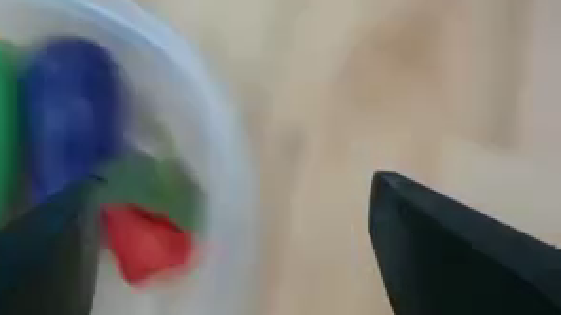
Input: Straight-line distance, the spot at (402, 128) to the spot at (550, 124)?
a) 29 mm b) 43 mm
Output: b
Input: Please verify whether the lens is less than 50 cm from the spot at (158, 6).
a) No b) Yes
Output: b
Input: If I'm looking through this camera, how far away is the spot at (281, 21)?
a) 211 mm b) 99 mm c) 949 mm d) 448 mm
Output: a
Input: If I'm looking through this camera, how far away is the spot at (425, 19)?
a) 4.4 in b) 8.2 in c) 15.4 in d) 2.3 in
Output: b
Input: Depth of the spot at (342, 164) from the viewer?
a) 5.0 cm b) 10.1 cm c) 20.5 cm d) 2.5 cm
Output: c
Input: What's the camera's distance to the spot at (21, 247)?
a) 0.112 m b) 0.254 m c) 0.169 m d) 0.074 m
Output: d
